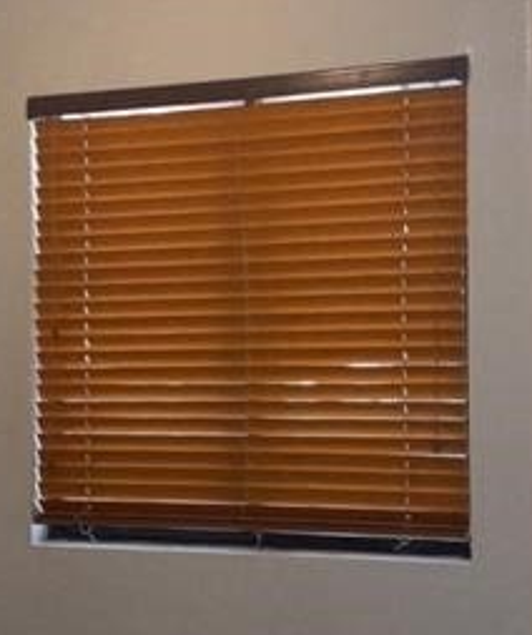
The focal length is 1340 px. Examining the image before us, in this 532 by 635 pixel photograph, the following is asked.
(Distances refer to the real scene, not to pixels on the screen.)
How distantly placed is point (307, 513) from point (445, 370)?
21.0 inches

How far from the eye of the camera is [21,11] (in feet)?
12.5

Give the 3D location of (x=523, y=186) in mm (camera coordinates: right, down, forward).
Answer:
(633, -322, 3273)

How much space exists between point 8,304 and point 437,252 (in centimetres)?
127

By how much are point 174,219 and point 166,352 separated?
1.20ft

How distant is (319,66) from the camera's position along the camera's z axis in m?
3.48

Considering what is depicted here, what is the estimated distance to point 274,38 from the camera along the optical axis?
354 centimetres

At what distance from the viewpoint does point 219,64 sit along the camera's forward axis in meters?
3.59

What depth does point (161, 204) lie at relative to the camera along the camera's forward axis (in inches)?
144

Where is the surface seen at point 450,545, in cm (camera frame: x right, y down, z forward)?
(47, 58, 342)

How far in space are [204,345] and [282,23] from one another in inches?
34.9

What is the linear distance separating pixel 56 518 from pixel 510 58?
1.77 m

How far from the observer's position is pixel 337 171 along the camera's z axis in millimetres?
3468

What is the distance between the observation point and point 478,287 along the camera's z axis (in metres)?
3.31

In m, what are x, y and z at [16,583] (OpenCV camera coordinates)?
(-0.71, 0.75, 3.82)

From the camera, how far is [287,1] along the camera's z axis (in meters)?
3.53

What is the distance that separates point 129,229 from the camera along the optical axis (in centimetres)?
370

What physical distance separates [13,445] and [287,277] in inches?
37.5
